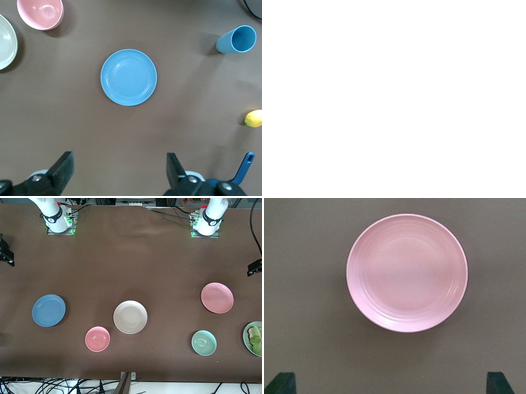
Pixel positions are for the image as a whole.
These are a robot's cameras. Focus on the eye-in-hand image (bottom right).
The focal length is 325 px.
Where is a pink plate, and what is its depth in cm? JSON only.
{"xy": [407, 272], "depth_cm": 55.1}
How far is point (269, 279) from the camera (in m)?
0.557
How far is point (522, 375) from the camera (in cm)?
57.9
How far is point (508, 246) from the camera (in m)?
0.544
